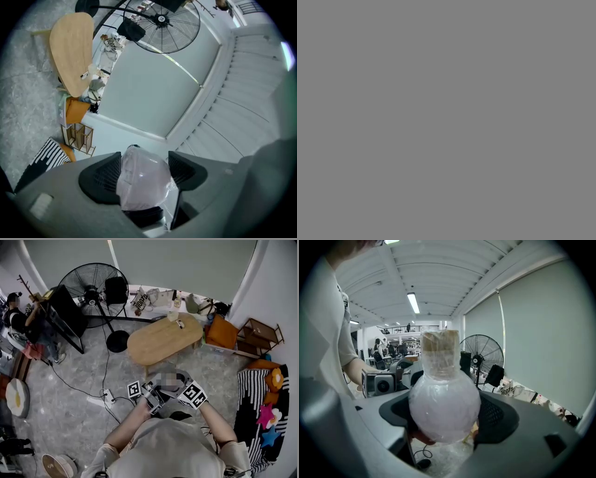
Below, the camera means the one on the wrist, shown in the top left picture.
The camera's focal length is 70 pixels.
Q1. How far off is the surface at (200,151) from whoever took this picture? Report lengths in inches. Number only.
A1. 51.8

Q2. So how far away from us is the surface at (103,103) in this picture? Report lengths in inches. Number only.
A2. 56.2

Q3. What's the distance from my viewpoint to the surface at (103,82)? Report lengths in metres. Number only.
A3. 1.179

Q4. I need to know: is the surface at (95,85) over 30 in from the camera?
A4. yes

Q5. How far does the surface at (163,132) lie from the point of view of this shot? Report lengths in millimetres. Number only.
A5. 1993

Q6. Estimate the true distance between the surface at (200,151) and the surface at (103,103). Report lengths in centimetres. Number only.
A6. 251.9

